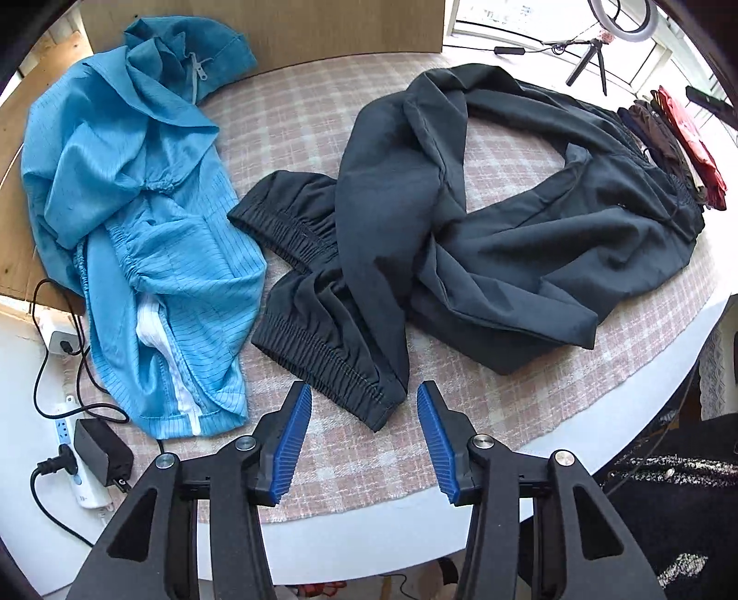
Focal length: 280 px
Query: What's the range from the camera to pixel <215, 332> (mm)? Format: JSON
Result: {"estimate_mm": 192}
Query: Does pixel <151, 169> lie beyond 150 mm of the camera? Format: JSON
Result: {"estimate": true}
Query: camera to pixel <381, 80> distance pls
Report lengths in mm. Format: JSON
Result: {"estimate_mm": 296}
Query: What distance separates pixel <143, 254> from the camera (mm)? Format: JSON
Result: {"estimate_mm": 189}
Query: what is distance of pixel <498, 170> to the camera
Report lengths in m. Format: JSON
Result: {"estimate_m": 0.250}
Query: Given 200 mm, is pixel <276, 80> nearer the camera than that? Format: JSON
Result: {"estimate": false}
